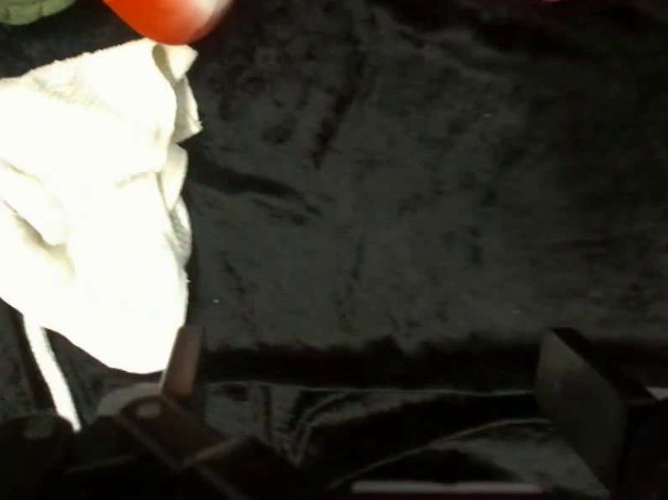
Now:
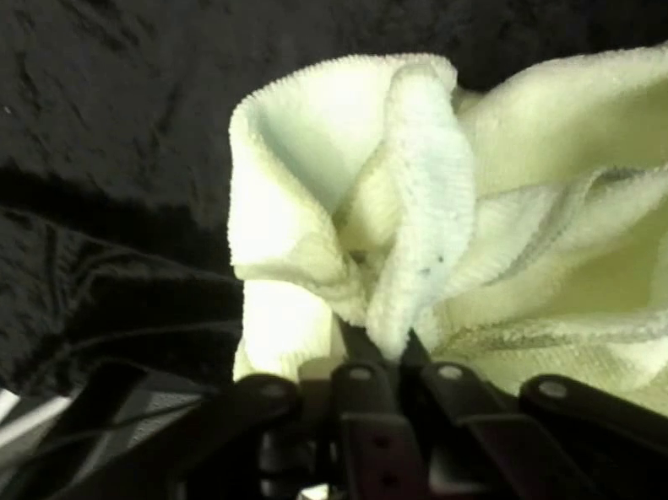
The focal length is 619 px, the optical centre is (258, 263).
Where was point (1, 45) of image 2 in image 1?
[206, 250]
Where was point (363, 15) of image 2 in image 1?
[509, 134]
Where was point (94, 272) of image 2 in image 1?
[310, 425]
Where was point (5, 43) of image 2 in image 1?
[210, 248]
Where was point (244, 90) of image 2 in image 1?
[424, 222]
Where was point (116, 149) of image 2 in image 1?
[316, 305]
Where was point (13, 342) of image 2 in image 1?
out of view
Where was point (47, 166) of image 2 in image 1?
[256, 338]
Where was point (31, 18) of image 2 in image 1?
[229, 221]
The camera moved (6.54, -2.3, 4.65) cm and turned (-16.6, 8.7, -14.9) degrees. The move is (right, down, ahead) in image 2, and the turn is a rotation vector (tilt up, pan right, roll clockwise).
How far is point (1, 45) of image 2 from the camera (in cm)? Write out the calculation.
In image 1: (206, 250)
Lens distortion: small
Corrected for the turn = (206, 250) rotated by (16.6, -8.7, 14.9) degrees = (134, 36)
Shift in x = 134 − 1 = 133 px
Pixels from centre = 134 − 258 = -124 px
Depth = (focal length × move right − pixels from centre × move ahead) ÷ shift = (619 × 6.54 − (-124) × 4.65) ÷ 133 = (4048.26 − (-576.6)) ÷ 133 = 4624.86 ÷ 133 = 34.8 cm
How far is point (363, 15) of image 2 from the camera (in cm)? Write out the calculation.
In image 1: (509, 134)
Lens distortion: small
Corrected for the turn = (509, 134) rotated by (16.6, -8.7, 14.9) degrees = (472, 7)
Shift in x = 472 − 363 = 109 px
Pixels from centre = 472 − 258 = 214 px
Depth = (focal length × move right − pixels from centre × move ahead) ÷ shift = (619 × 6.54 − 214 × 4.65) ÷ 109 = (4048.26 − 995.1) ÷ 109 = 3053.16 ÷ 109 = 28.0 cm
